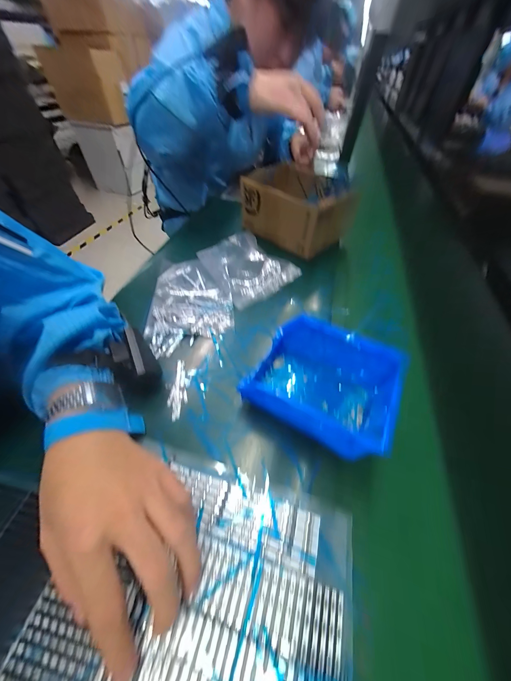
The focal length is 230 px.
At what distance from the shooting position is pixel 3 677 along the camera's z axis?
0.486ft

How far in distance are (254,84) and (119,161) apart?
2432 millimetres

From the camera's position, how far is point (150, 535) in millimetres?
158

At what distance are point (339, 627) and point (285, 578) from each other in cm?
4.6

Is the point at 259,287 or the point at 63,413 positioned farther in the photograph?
the point at 259,287

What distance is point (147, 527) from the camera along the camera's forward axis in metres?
0.160

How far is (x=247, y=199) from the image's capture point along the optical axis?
0.493 metres

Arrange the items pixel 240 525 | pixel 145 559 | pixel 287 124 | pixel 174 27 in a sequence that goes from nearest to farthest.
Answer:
pixel 145 559
pixel 240 525
pixel 174 27
pixel 287 124

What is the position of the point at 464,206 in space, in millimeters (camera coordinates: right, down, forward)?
(578, -371, 633)

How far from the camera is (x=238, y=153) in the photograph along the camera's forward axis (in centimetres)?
73.0

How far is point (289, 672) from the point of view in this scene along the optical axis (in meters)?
0.147

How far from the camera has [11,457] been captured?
0.249 m

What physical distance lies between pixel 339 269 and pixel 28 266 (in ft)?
1.601

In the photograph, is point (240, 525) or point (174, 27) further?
point (174, 27)

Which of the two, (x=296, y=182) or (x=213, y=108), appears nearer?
(x=213, y=108)

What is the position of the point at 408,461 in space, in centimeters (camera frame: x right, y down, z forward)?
(31.8, 25.2, 47.6)

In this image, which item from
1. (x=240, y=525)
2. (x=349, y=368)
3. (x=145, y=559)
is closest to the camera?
(x=145, y=559)

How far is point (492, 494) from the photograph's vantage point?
0.402 meters

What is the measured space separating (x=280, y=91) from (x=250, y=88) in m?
0.060

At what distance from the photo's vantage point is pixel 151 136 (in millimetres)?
448

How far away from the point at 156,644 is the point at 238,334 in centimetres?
28.8

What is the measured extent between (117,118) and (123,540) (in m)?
2.833

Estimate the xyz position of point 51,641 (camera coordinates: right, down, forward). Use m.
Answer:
(-0.141, 0.208, 0.157)
